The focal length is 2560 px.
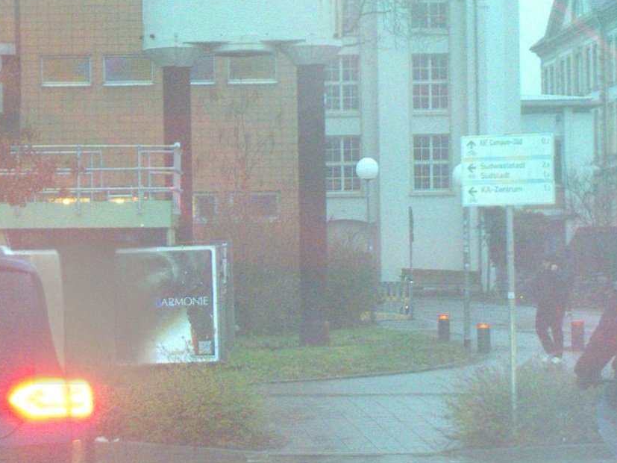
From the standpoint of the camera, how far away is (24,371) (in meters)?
10.4

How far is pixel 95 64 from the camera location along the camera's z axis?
66.8m

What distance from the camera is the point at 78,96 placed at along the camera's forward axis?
219 feet

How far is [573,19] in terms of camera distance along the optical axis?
40.7ft

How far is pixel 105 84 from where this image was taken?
2629 inches

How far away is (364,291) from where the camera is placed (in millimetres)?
52387

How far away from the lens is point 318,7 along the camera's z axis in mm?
45419

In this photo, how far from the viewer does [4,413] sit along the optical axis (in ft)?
34.2

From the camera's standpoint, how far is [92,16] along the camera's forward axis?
66790mm
